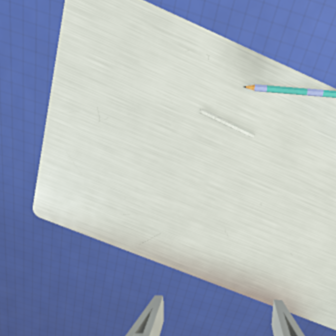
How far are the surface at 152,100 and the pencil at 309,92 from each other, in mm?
About 175 mm apart.

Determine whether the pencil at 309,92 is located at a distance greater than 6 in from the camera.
yes

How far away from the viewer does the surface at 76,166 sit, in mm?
462 mm from the camera.

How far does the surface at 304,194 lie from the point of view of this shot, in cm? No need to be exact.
I'd say 40 cm.

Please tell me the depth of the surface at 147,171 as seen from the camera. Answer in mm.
441 mm or so.

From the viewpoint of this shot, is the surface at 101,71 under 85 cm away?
yes

